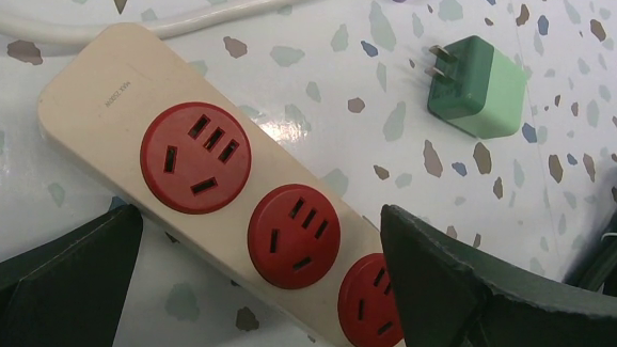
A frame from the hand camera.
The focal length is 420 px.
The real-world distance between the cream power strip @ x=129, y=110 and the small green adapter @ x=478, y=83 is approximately 0.17 m.
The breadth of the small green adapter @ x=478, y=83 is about 0.05 m.
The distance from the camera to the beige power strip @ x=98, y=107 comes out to 0.12 m.
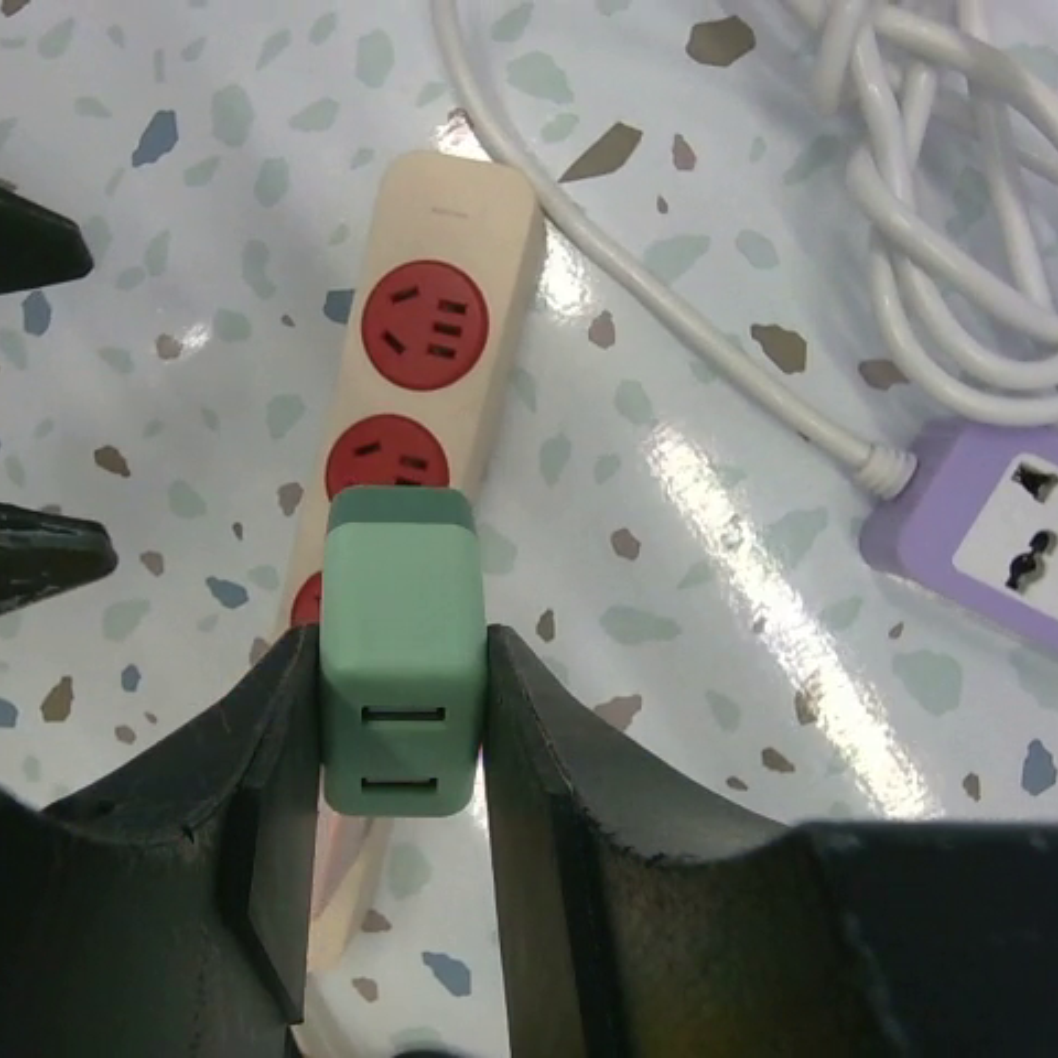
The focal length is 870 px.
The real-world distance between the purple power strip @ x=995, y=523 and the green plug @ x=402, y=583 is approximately 0.17 m.
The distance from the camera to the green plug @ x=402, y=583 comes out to 0.14 m.
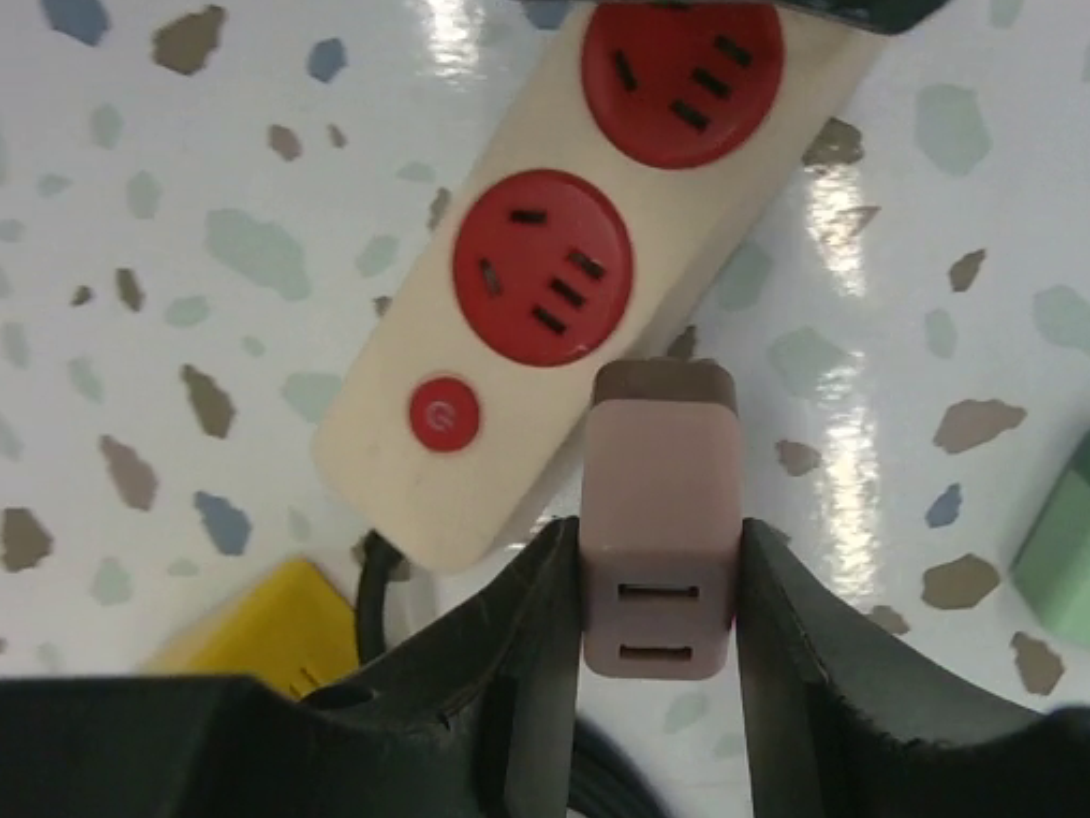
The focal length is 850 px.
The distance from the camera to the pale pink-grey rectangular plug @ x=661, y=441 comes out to 0.14 m.
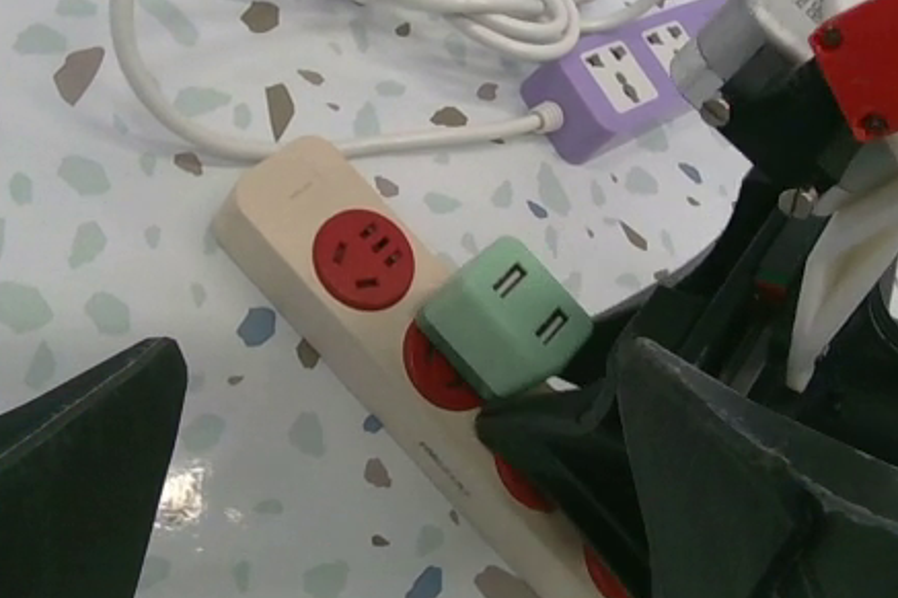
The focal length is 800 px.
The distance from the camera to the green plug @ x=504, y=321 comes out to 0.24 m.
